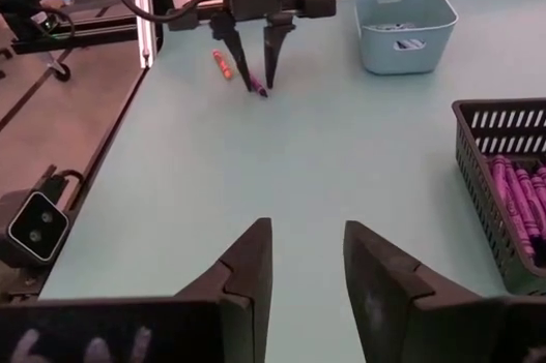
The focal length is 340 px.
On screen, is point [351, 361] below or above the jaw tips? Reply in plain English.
Point [351, 361] appears below the jaw tips in the picture.
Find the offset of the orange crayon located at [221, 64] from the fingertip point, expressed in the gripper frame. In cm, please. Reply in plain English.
The fingertips will meet the orange crayon located at [221, 64] after a gripper-frame move of 9 centimetres to the left, 4 centimetres up and 40 centimetres forward.
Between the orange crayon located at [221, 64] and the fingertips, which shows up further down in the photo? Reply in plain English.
In the photo, the fingertips appear further down.
